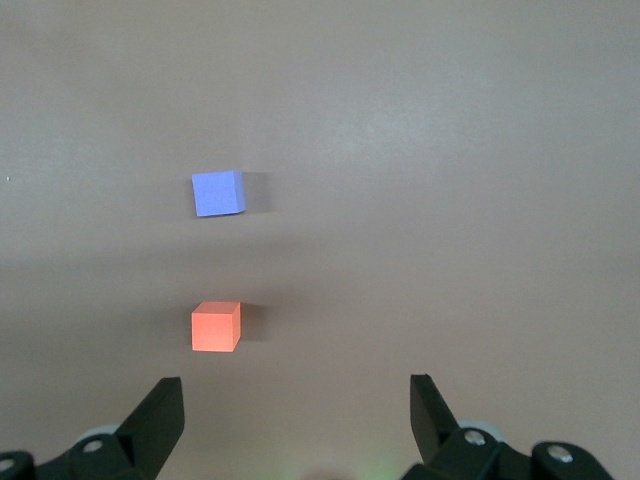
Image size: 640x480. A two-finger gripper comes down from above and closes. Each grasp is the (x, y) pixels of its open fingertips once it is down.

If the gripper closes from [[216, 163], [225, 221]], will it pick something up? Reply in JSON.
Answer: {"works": true}

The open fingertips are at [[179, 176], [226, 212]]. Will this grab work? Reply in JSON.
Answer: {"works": false, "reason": "finger_hits_object"}

